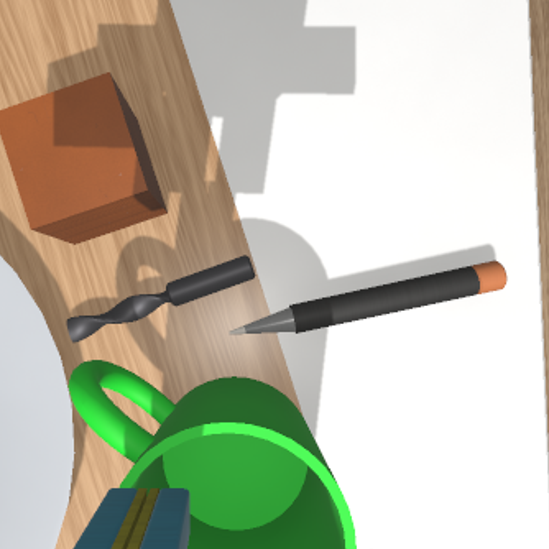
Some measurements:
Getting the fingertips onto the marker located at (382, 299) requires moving 9cm right, 6cm up and 7cm forward.
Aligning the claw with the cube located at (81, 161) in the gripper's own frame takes 3cm left and 11cm up.
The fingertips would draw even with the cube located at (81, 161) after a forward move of 4cm.
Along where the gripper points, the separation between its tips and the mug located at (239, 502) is 8cm.
